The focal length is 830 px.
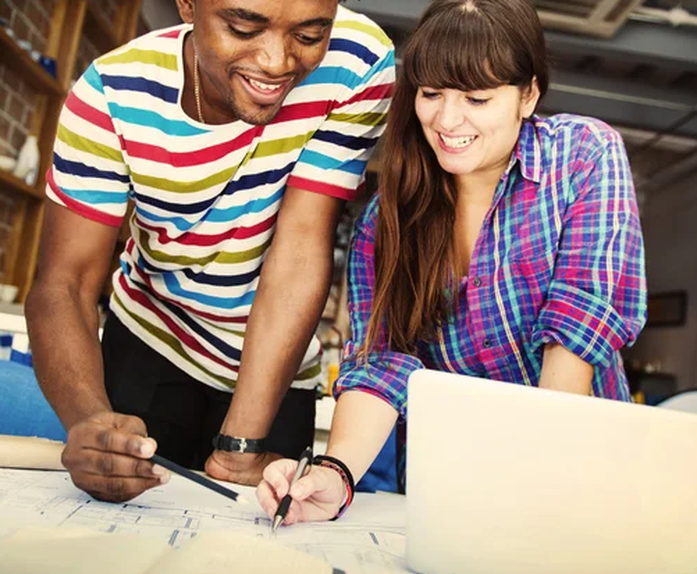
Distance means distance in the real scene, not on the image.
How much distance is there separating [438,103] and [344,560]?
2.44 ft

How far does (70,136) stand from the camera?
1.26 m

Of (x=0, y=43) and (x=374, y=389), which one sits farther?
(x=0, y=43)

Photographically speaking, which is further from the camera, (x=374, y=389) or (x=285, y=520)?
(x=374, y=389)

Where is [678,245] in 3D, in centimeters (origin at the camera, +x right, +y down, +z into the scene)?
(373, -47, 938)

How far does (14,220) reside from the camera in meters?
3.83

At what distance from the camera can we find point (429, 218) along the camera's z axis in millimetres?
1340

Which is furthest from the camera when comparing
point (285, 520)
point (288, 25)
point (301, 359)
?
point (301, 359)

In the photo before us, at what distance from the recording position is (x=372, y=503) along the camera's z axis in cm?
115

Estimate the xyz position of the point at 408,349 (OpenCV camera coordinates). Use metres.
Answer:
(0.09, 0.10, 1.31)

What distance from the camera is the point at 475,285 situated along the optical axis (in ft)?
4.22

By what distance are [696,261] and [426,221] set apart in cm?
822

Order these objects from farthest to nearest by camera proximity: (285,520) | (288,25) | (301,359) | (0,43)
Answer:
1. (0,43)
2. (301,359)
3. (288,25)
4. (285,520)

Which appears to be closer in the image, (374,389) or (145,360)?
(374,389)

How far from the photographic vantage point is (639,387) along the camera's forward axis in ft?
29.0

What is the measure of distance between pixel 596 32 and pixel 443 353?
4.51m

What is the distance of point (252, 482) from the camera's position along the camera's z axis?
46.0 inches

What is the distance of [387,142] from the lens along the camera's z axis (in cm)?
135

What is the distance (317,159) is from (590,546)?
0.81 metres

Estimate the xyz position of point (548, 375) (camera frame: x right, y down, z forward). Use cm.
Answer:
(28, 13, 118)

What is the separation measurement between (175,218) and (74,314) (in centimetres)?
23

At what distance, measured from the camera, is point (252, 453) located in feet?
3.96

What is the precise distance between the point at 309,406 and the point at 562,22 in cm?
427
